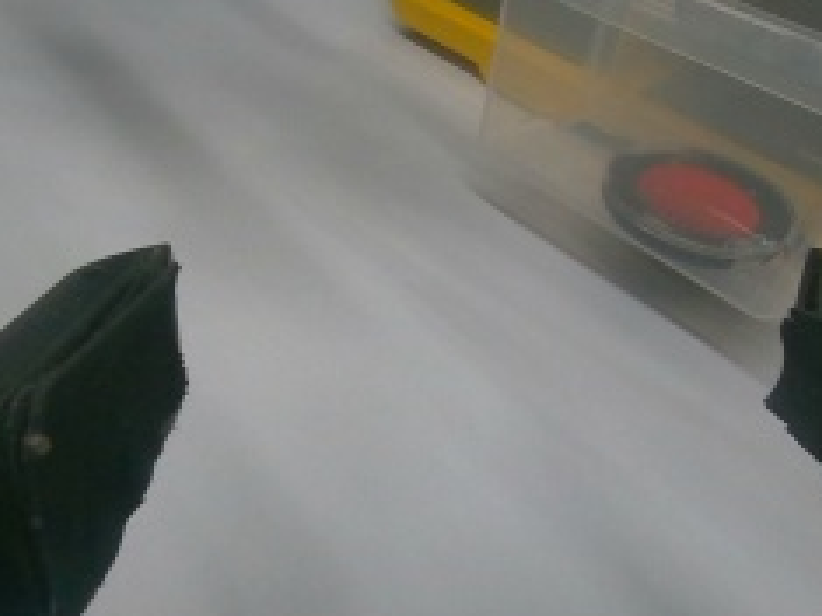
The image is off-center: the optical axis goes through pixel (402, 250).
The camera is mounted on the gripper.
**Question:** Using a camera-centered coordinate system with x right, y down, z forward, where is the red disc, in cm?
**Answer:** [8.6, -1.4, 22.0]

